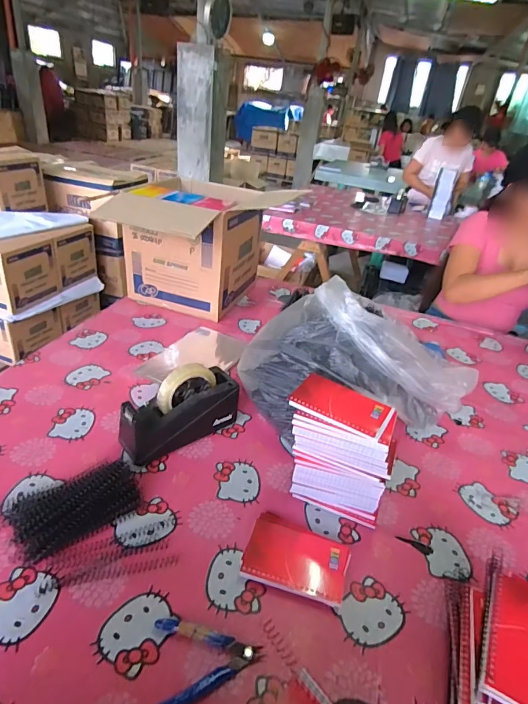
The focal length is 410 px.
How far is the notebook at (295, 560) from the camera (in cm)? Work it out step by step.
Endpoints: (245, 547), (345, 584)
True size ≈ 14.3 cm
Apparent size = √((345 - 245)² + (584 - 547)²) = 107 px
Distance = focal length · true size / apparent size = 410 · 14.3 / 107 = 54.8 cm
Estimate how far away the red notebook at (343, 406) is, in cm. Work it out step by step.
Endpoints: (296, 388), (394, 431)
True size ≈ 15.4 cm
Apparent size = √((394 - 296)² + (431 - 388)²) = 107 px
Distance = focal length · true size / apparent size = 410 · 15.4 / 107 = 59.0 cm
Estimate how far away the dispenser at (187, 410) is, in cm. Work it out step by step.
Endpoints: (118, 441), (238, 384)
True size ≈ 22.9 cm
Apparent size = √((238 - 118)² + (441 - 384)²) = 133 px
Distance = focal length · true size / apparent size = 410 · 22.9 / 133 = 70.6 cm
